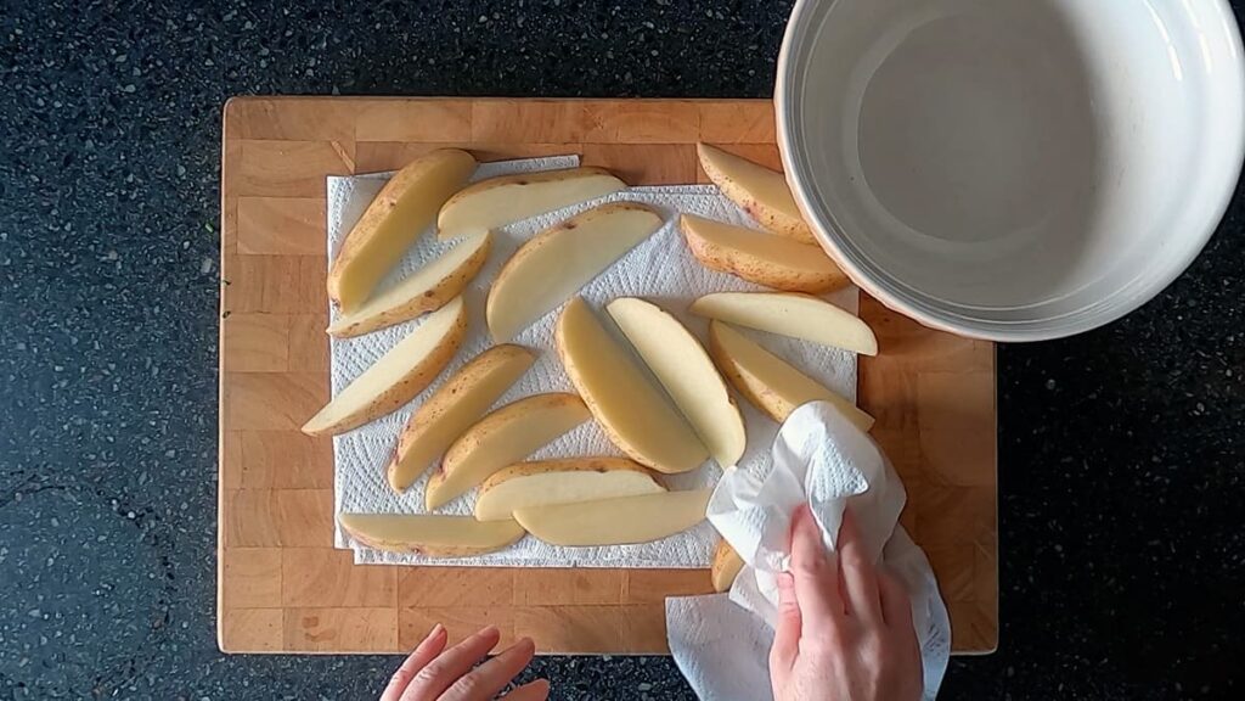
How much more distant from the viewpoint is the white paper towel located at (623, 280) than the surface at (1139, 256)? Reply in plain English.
The gap is 0.125 m.

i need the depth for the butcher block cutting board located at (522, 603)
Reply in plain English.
Roughly 0.917 m from the viewpoint.

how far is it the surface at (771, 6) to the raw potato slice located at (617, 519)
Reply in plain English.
Roughly 0.307 m.

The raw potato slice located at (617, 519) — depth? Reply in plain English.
I'd say 0.908 m.

